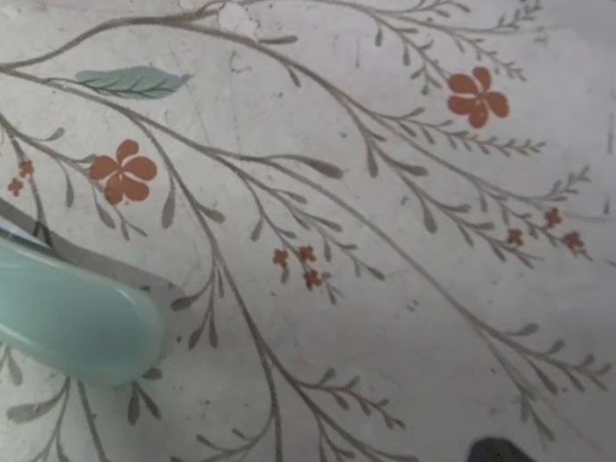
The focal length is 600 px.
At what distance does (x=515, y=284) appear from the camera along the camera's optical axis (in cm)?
15.9

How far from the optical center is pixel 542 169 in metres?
0.16

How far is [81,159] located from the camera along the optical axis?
0.14 metres

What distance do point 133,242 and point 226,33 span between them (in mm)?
55

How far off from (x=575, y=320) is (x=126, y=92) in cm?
11.8

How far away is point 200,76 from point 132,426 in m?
0.08

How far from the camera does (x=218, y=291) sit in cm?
14.9

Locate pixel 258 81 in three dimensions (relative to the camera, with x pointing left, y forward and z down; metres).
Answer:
(0.013, 0.151, -0.036)

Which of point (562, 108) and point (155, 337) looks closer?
point (155, 337)

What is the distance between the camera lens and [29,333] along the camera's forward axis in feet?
0.43

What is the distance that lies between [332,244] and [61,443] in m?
0.08

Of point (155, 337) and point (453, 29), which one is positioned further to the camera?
point (453, 29)

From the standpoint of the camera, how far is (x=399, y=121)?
0.514ft

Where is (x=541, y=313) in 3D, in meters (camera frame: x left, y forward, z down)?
(-0.052, 0.160, 0.016)

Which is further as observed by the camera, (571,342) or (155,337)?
(571,342)

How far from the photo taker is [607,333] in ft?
0.53

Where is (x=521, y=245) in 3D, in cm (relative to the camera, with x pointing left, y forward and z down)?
(-4.8, 16.0, 0.2)

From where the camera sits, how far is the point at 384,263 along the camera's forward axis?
0.15 m

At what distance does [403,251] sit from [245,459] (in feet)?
0.19

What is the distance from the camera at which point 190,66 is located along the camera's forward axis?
0.488ft
